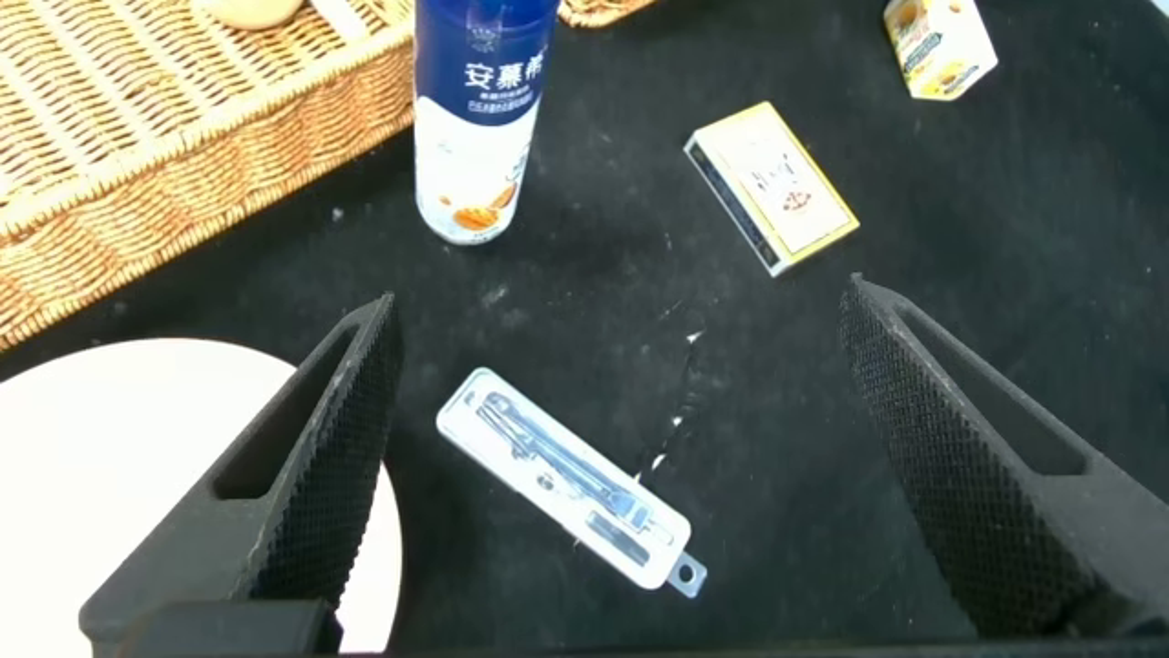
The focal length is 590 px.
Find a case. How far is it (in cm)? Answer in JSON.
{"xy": [568, 479], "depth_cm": 26.7}
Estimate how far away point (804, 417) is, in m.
0.316
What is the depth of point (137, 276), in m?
0.266
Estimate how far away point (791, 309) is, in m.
0.339
